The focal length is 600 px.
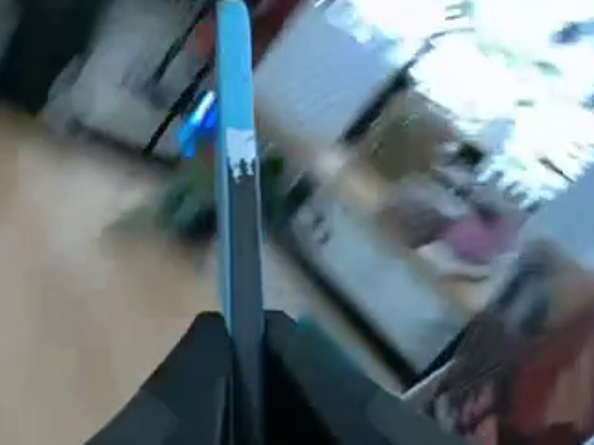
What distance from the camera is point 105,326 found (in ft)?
1.38

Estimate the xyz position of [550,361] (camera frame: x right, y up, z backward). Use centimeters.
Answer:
(17.0, -9.6, -44.1)

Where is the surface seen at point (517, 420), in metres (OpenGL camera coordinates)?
(0.146, -0.134, -0.429)

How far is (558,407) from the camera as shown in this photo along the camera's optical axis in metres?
0.43

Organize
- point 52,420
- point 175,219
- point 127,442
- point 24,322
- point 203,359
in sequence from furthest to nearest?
point 175,219
point 24,322
point 52,420
point 203,359
point 127,442

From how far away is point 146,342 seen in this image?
439 mm

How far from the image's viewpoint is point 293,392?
0.08 meters

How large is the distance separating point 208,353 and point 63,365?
0.31 metres

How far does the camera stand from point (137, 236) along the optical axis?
0.59 meters

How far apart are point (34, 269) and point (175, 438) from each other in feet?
1.33

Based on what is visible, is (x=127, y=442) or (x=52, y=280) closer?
(x=127, y=442)

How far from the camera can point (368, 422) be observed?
0.07 meters

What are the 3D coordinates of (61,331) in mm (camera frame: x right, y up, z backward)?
(-158, -74, -381)

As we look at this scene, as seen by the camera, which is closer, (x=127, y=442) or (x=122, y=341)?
(x=127, y=442)

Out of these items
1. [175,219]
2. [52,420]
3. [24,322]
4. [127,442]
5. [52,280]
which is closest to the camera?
[127,442]

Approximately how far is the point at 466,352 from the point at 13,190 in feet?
1.29

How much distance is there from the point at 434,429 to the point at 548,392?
40.6 cm

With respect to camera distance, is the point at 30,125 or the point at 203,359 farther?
the point at 30,125

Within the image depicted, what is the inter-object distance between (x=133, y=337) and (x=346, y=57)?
0.36 metres

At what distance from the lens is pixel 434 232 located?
0.53m

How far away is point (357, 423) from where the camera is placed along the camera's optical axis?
0.07m

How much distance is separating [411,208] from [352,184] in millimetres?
105

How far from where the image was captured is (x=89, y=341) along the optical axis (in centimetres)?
39.2
